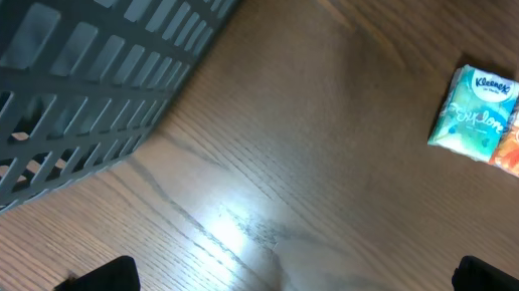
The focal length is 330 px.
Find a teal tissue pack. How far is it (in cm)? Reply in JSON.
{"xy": [468, 131], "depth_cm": 28.4}
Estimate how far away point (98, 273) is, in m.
0.079
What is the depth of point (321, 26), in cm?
31.3
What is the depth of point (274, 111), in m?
0.324
